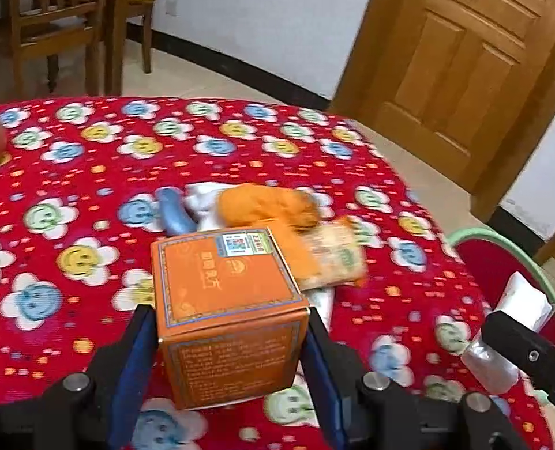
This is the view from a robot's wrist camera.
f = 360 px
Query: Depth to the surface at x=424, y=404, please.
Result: about 7.2 cm
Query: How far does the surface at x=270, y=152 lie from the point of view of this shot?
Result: about 35.8 cm
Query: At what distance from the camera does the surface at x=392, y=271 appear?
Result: about 28.0 cm
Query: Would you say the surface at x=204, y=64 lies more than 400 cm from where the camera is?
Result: nope
